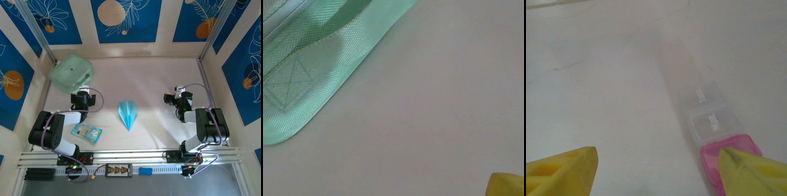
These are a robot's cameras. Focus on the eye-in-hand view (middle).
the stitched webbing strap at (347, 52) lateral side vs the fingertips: left
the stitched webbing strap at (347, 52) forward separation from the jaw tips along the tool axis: 11.4 centimetres
